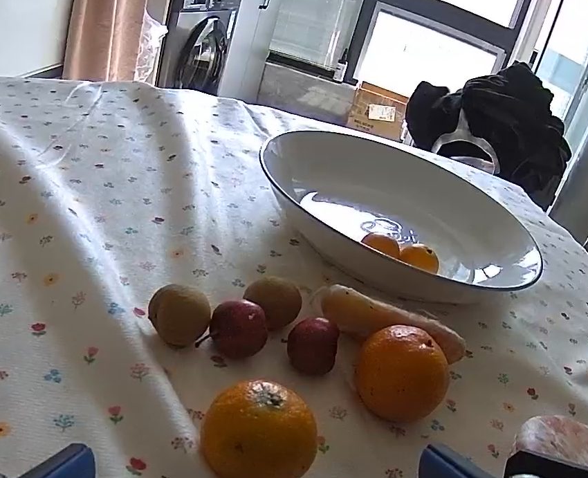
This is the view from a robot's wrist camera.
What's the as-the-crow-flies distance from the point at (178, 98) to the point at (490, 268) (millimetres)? 337 millimetres
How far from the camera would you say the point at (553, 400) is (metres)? 0.262 metres
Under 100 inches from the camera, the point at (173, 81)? yes
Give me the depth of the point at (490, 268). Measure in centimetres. 35.1 centimetres
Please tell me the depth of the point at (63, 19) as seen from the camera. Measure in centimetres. 107.1 centimetres
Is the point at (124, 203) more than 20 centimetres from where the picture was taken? yes
